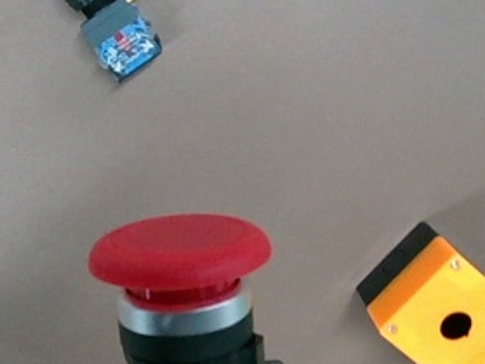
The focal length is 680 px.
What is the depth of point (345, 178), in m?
0.468
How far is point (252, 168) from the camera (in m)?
0.459
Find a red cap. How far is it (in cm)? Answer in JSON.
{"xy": [178, 262], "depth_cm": 13.9}
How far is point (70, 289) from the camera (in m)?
0.478
